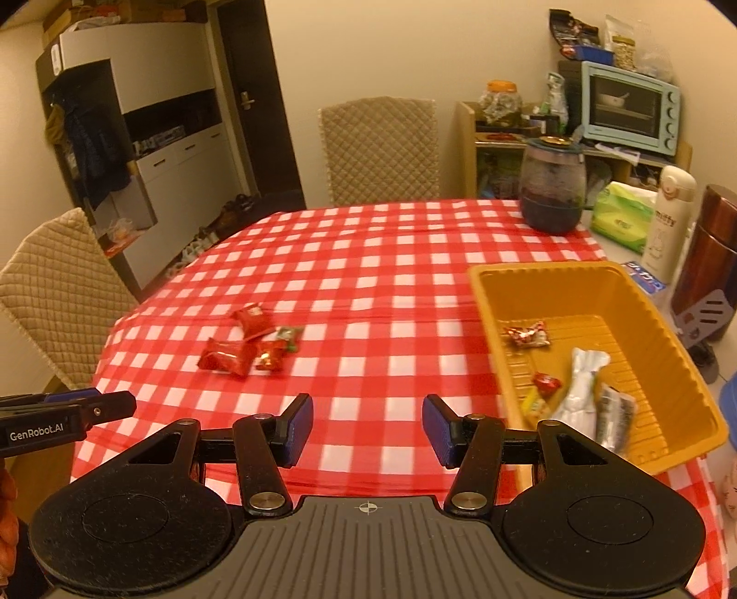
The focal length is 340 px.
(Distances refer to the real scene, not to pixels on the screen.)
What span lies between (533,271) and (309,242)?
39.9 cm

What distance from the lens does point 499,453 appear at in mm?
74

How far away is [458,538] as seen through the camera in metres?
0.047

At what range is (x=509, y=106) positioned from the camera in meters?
0.985

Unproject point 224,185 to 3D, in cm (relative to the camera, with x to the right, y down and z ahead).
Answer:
(-130.5, -120.7, 278.2)

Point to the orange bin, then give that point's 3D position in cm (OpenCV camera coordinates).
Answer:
(594, 295), at (28.7, -3.0, 36.8)

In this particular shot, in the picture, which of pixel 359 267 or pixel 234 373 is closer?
pixel 234 373

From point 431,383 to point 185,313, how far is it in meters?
0.397

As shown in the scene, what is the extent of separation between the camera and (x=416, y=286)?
47.3cm

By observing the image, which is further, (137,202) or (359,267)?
(137,202)

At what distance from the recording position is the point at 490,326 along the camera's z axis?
30.4 centimetres

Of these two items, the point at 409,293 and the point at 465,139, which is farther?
the point at 465,139

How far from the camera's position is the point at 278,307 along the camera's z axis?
1.563 feet

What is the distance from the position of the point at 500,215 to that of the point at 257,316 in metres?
0.483

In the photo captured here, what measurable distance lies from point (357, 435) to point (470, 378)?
12.9 cm

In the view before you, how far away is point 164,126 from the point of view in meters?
2.091

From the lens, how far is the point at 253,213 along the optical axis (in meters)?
2.943

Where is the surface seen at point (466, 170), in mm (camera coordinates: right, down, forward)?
(355, -530, 1122)
